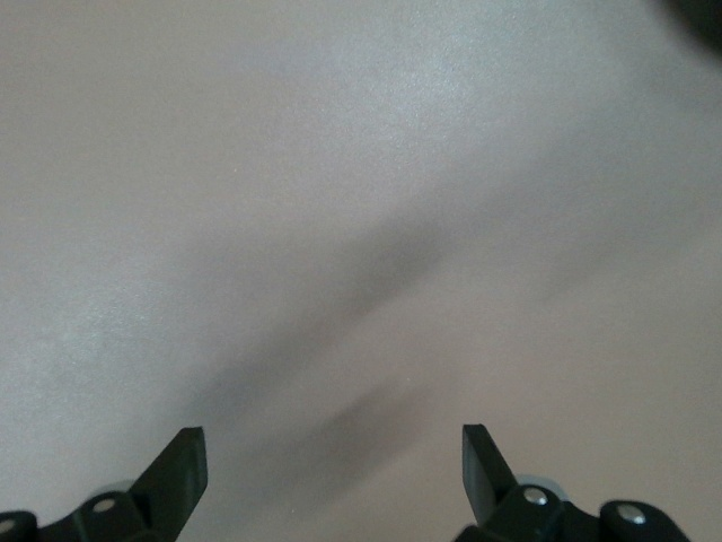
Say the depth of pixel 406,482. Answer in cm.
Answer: The depth is 26.1cm.
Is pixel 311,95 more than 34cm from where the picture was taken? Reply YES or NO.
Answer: NO.
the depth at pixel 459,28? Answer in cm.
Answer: It's roughly 21.7cm from the lens.
